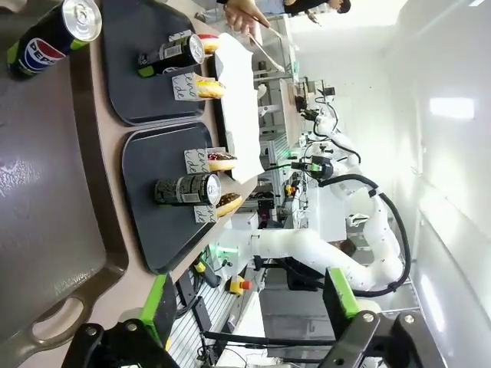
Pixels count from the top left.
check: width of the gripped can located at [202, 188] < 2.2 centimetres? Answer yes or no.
No.
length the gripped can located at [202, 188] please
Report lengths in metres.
0.116 metres.
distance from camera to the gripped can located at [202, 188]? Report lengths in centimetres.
43.5 centimetres.
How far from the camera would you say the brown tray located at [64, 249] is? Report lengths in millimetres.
290 millimetres.
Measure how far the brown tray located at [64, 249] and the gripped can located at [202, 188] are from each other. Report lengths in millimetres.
228 millimetres.
